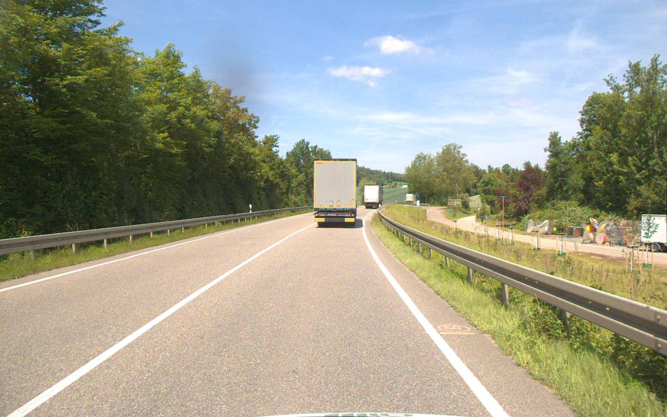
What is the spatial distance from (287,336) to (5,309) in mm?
4523

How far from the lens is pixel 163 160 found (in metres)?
31.1

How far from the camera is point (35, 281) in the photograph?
10900 mm

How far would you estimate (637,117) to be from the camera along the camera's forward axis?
64.8 meters

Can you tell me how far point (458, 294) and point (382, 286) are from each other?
196cm

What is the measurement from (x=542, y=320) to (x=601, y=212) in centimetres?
7241

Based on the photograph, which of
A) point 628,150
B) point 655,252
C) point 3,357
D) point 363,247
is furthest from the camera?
point 628,150

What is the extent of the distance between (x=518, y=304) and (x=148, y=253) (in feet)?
40.5

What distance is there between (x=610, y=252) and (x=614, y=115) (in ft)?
102

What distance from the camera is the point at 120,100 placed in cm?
2313

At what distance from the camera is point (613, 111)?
7534 centimetres

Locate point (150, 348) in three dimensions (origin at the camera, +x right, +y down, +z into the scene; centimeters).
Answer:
(-198, 143, 591)

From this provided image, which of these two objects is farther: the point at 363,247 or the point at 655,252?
the point at 655,252

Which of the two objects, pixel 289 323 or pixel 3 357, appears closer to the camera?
pixel 3 357

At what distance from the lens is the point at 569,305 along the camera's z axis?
5667mm

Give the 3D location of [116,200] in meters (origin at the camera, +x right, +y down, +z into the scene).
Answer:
(-9.92, -0.21, 25.03)

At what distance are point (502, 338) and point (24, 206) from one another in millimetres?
17942

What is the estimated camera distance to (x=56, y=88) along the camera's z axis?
834 inches

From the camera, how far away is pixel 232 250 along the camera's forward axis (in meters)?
17.7

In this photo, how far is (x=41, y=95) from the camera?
810 inches

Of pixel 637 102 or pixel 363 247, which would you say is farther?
pixel 637 102

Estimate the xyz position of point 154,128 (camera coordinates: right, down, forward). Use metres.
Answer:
(-9.75, -3.90, 29.72)

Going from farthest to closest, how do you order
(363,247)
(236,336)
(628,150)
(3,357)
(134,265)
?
1. (628,150)
2. (363,247)
3. (134,265)
4. (236,336)
5. (3,357)
